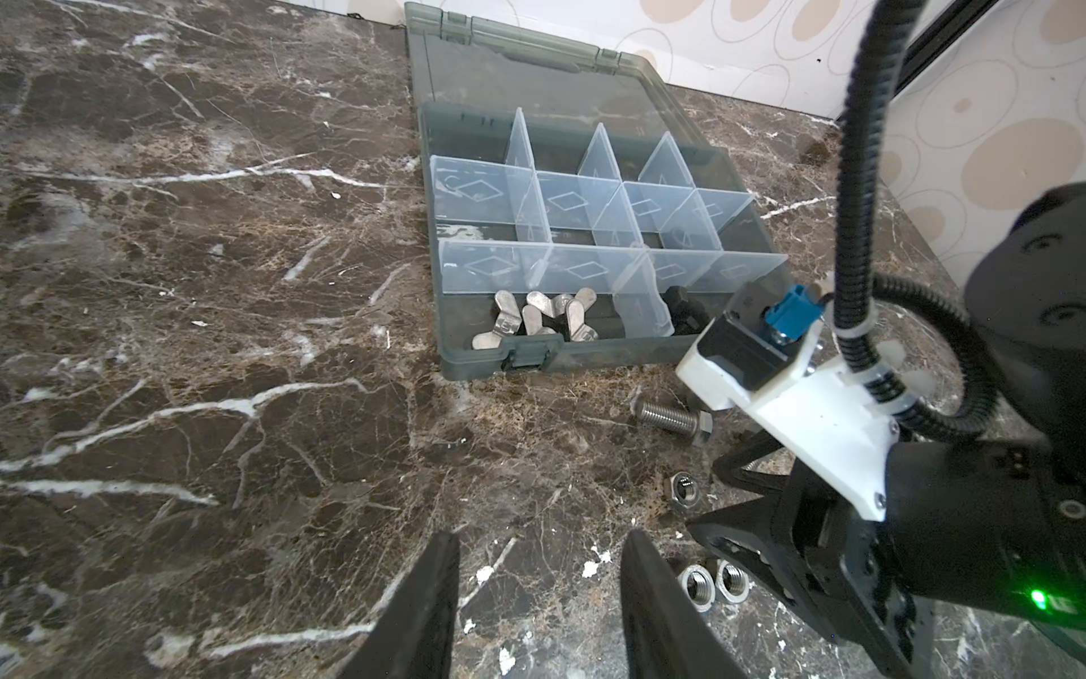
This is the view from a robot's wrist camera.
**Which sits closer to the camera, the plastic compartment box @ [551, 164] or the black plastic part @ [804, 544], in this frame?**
The black plastic part.

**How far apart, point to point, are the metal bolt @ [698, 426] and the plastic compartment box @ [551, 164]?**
9.8 in.

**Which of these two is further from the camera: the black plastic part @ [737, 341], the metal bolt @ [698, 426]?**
The metal bolt.

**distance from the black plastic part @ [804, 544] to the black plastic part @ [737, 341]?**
3.4 in.

